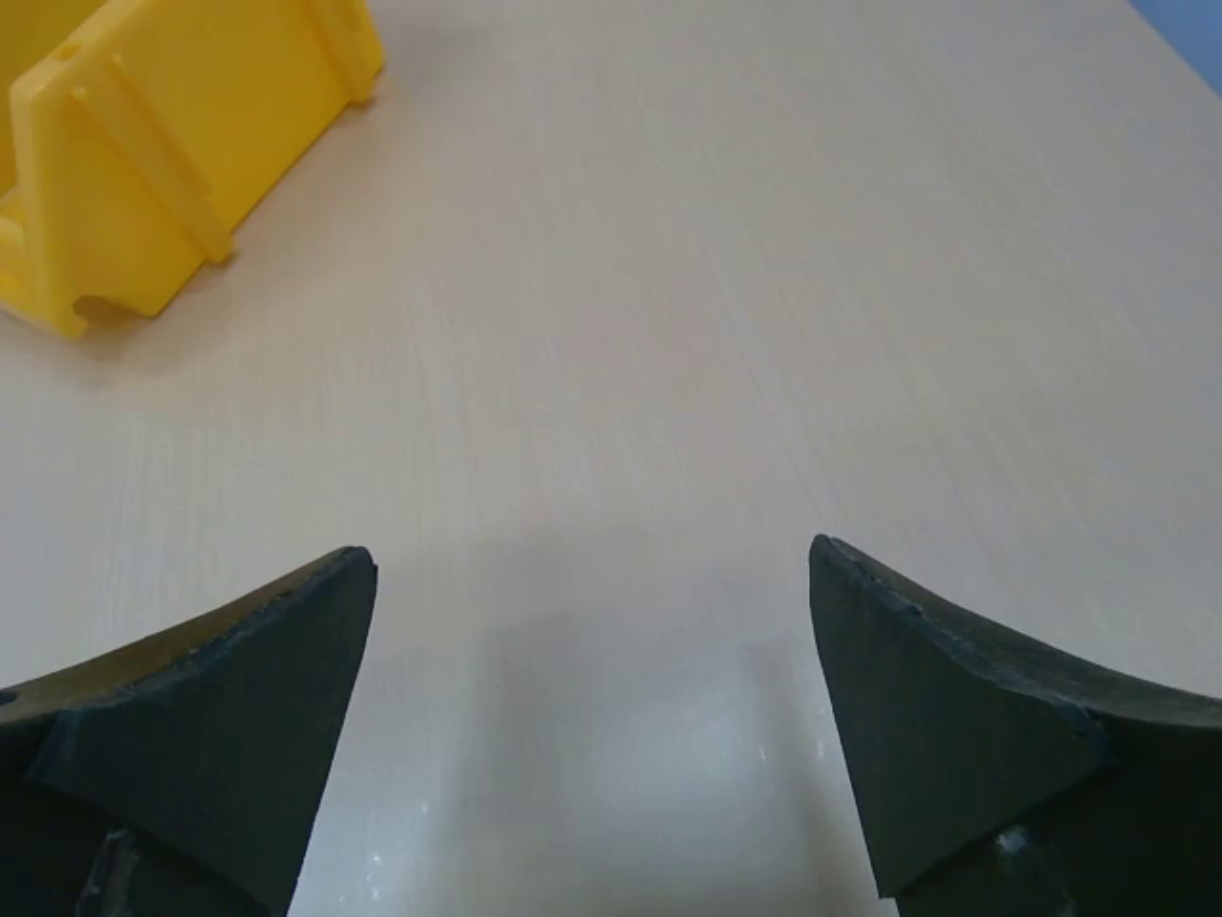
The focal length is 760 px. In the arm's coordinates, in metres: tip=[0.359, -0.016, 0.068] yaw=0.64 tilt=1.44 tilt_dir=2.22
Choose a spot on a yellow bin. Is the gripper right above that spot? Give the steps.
Yellow bin: pixel (155, 115)
Where the gripper would land: (612, 645)
Error right in the image ≈ -0.131 m
Error up in the image ≈ 0.146 m
Image right, in the arm's axes = (cos(yaw), sin(yaw)) = (cos(0.64), sin(0.64)) = (0.802, 0.597)
Image up, in the arm's axes = (-sin(yaw), cos(yaw)) = (-0.597, 0.802)
Move = error right × image right + error up × image up = -0.131 × (0.802, 0.597) + 0.146 × (-0.597, 0.802) = (-0.192, 0.039) m
Goal = tip + move = (0.359, -0.016) + (-0.192, 0.039) = (0.167, 0.023) m
Distance to move = √((-0.192)² + 0.039²) = 0.196 m
Lined up (within 0.02 m)? 0.196 ≥ 0.02, so no
